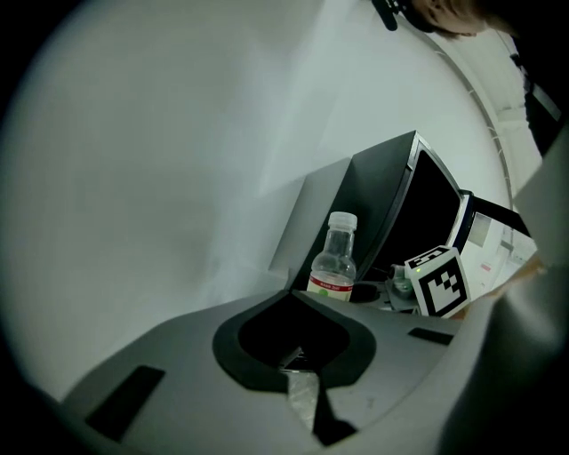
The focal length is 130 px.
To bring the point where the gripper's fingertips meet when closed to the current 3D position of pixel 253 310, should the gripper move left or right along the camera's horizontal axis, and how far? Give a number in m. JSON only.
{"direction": "left", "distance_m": 0.028}

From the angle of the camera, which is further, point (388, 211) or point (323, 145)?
point (323, 145)

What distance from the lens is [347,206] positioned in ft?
1.55

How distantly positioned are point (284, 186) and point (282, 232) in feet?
0.64

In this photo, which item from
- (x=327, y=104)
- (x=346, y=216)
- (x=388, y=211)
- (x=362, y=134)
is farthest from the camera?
(x=362, y=134)

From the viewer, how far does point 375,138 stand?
52.4 centimetres

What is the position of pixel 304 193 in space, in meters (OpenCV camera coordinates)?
(0.081, -0.150, 0.605)

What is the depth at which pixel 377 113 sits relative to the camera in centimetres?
48.3

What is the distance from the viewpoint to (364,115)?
490 mm

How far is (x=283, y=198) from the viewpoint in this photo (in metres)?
0.54

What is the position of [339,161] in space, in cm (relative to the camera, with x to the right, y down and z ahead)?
(24.1, -30.0, 56.4)

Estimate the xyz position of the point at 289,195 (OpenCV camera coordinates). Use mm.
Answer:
(10, -122, 538)

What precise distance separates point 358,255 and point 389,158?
290mm

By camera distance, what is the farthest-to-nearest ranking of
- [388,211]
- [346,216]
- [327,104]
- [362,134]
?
[362,134] > [327,104] > [388,211] > [346,216]

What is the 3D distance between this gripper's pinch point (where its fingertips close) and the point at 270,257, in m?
0.52

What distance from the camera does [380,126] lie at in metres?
0.51

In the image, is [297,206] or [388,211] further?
[297,206]

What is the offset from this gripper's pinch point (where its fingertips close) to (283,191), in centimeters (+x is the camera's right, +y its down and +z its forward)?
(-2.3, -19.3, 42.1)

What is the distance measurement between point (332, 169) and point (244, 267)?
0.63 meters

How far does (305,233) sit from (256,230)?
0.24m

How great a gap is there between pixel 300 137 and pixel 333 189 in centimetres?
27.8

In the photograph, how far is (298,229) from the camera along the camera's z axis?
65.2 cm

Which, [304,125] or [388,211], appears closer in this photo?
[388,211]

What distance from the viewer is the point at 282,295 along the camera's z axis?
0.314 ft

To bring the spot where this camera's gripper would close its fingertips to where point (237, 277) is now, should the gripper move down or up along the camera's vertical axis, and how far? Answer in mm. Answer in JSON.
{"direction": "down", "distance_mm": 211}

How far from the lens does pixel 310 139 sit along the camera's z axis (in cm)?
48.0

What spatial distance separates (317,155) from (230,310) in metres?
0.64
